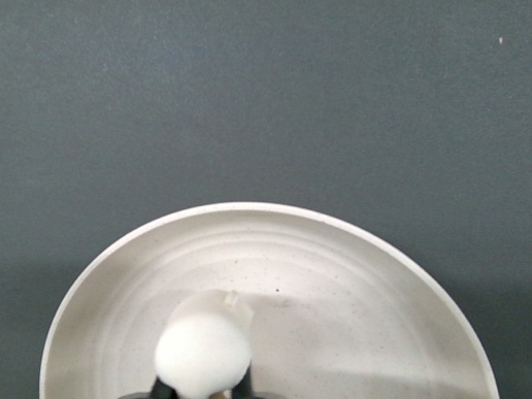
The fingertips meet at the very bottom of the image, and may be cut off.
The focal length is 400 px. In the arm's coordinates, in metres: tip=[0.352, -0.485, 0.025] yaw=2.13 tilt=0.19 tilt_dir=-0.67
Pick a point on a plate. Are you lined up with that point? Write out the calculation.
Plate: at (357, 332)
Going straight down, the gripper lands at: (208, 394)
Error right in the image: about 0.062 m
Error up in the image: about 0.019 m
Image right, in the arm's axes = (cos(yaw), sin(yaw)) = (cos(2.13), sin(2.13)) = (-0.531, 0.848)
Image up, in the arm's axes = (-sin(yaw), cos(yaw)) = (-0.848, -0.531)
Move = error right * image right + error up * image up = 0.062 * (-0.531, 0.848) + 0.019 * (-0.848, -0.531) = (-0.049, 0.042) m
Target = tip + move = (0.352, -0.485) + (-0.049, 0.042) = (0.303, -0.443) m
Length of the move = sqrt((-0.049)^2 + 0.042^2) = 0.065 m
Lined up (within 0.02 m)? 0.065 >= 0.02, so no
